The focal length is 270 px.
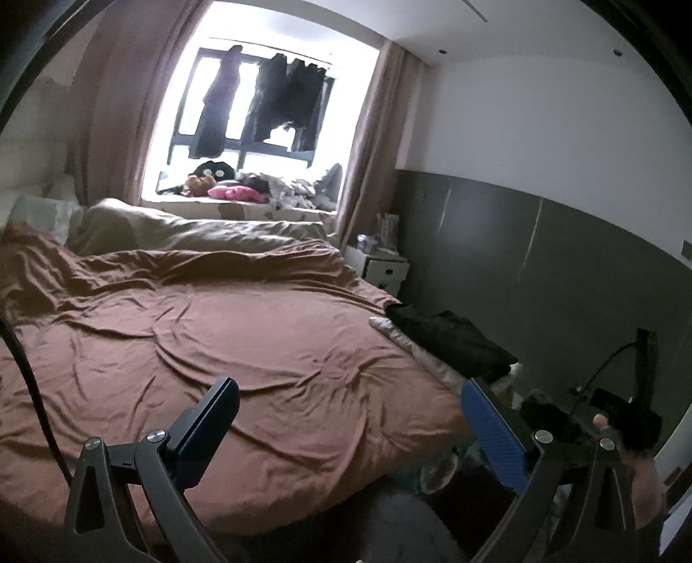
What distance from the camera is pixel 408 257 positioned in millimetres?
1991

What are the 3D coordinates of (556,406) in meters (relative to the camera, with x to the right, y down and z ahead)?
(1.169, 0.607, 1.055)

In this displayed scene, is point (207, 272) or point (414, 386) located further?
point (207, 272)

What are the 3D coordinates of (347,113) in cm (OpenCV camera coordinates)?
(-0.9, -168.0, 199.3)

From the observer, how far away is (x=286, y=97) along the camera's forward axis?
1.65m

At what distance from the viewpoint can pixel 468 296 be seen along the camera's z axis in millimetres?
1598

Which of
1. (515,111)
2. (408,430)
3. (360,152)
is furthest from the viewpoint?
(360,152)

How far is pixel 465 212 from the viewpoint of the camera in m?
1.57

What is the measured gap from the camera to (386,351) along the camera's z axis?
693 mm

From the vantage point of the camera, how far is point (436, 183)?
5.705 ft

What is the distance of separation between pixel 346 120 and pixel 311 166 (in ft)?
2.07

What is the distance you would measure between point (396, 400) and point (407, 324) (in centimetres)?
25.9

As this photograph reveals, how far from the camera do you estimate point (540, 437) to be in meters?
0.06

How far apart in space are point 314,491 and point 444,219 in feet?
5.83

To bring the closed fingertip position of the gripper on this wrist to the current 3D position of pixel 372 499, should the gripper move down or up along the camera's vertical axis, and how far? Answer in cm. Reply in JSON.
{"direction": "down", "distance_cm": 27.0}

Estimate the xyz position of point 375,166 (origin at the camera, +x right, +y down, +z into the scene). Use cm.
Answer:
(19.8, -99.0, 181.6)

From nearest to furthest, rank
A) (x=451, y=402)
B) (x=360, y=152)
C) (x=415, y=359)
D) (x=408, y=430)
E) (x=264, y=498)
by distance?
(x=264, y=498) < (x=408, y=430) < (x=451, y=402) < (x=415, y=359) < (x=360, y=152)

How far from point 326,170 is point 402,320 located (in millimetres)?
1884

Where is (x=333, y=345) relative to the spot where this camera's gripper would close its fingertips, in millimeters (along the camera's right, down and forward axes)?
(-39, 86, 542)

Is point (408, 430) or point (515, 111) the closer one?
point (408, 430)

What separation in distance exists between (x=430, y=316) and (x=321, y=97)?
210.5 cm

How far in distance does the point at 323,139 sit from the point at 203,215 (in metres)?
1.48

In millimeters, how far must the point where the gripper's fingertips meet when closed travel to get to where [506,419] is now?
79

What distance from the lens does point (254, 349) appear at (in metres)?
0.58

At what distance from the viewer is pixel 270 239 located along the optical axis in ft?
3.87

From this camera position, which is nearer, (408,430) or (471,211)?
(408,430)

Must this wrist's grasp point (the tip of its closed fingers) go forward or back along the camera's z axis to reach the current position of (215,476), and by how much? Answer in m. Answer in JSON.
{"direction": "forward", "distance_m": 0.140}
